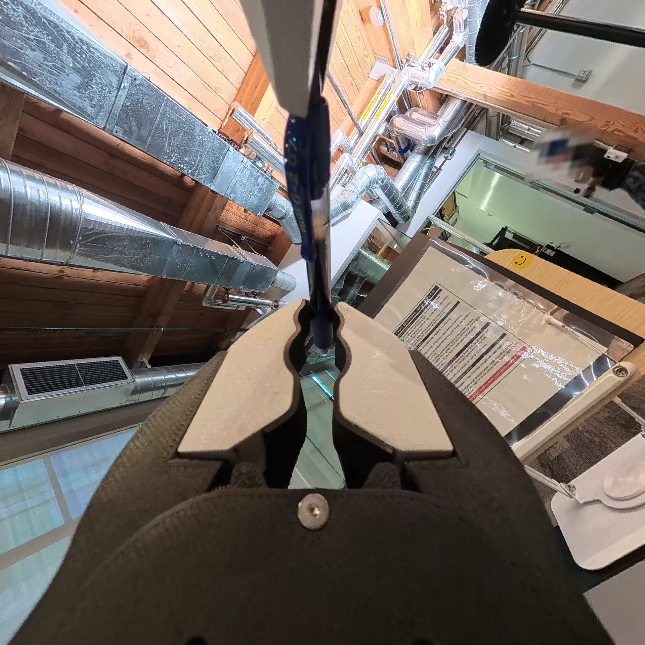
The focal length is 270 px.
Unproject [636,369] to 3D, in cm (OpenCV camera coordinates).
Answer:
(34.6, 5.2, 29.8)

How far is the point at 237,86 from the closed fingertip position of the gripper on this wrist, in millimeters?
2824

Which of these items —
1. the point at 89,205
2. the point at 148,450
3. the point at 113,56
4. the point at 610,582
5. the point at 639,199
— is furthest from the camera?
the point at 639,199

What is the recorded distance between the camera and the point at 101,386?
6.845ft

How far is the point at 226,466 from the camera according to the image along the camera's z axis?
61mm

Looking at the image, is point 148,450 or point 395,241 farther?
point 395,241

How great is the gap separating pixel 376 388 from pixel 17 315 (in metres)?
3.119

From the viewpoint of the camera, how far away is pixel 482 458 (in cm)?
6.2

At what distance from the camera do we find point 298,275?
3.312 meters

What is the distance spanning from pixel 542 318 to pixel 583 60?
563.7 cm

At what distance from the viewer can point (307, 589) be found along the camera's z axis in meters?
0.041

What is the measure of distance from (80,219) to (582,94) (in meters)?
5.726

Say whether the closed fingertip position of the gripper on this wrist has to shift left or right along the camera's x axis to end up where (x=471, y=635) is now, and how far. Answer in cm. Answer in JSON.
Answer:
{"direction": "right", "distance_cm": 2.2}

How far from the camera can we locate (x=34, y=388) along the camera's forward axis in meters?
1.812

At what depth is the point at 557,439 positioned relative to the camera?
32.9cm

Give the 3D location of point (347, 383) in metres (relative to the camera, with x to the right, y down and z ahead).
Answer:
(0.007, 0.018, 0.082)

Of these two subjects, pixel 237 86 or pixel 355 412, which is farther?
pixel 237 86

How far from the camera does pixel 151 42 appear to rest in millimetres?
1683

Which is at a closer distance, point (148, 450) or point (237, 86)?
point (148, 450)

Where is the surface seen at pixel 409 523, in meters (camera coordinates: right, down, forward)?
(0.015, 0.036, 0.048)

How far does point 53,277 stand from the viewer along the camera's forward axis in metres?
2.104

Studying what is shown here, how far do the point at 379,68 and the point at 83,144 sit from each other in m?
2.842

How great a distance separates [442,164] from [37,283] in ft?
15.073

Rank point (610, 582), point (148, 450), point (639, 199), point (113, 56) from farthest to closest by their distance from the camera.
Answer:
point (639, 199)
point (113, 56)
point (610, 582)
point (148, 450)

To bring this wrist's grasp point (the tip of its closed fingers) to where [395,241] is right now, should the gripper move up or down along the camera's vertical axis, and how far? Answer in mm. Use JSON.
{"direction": "up", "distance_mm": 1065}

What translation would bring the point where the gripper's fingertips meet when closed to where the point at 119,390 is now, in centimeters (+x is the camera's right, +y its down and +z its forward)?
(-168.8, 57.6, 210.3)

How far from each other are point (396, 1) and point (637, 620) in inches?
131.79
